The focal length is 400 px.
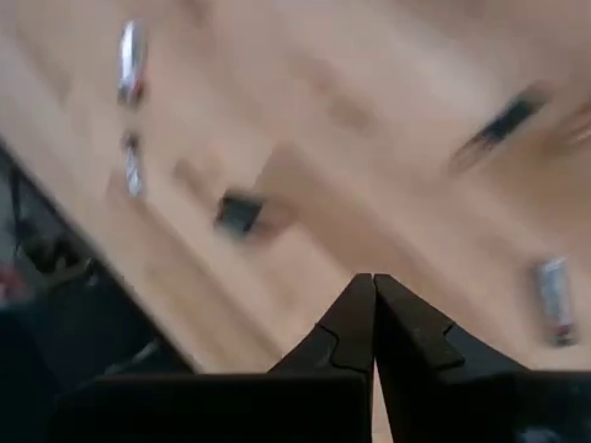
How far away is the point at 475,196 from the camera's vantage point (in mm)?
193

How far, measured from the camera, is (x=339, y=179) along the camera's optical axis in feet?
0.763

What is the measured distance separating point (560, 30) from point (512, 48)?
0.019m

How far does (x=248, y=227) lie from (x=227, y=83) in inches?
3.67

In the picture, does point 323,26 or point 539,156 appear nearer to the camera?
point 539,156

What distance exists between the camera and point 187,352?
362 mm

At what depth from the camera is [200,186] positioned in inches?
11.63

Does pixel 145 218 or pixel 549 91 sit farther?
pixel 145 218

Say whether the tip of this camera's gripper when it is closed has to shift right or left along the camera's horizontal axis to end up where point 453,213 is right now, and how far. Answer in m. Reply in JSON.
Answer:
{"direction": "right", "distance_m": 0.061}

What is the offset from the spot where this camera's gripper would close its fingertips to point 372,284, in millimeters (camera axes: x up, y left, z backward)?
(4, 3, 11)

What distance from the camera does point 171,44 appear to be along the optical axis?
274 millimetres

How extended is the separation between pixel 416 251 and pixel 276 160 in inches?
4.02

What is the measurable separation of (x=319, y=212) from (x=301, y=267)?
42 millimetres

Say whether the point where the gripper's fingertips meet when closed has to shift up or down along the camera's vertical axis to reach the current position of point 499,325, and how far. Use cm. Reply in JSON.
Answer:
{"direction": "down", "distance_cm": 3.7}

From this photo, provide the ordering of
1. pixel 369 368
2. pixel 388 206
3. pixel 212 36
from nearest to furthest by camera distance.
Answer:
pixel 369 368
pixel 388 206
pixel 212 36

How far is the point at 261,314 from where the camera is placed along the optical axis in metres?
0.298

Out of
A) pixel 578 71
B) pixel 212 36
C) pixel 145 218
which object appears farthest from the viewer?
pixel 145 218

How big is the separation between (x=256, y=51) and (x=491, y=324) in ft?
0.671

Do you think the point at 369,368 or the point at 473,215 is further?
the point at 473,215

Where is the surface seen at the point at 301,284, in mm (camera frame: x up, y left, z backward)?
(-42, -4, -269)

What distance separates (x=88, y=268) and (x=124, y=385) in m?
0.407

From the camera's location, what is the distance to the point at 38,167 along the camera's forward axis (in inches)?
16.14

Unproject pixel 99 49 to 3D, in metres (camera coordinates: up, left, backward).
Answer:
(0.129, 0.146, -0.315)

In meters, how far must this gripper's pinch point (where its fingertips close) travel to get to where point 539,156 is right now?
0.122

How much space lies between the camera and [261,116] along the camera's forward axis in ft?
0.819

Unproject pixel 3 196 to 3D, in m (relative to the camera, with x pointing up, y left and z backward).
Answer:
(0.027, 0.317, -0.468)

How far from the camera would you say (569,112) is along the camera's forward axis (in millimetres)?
162
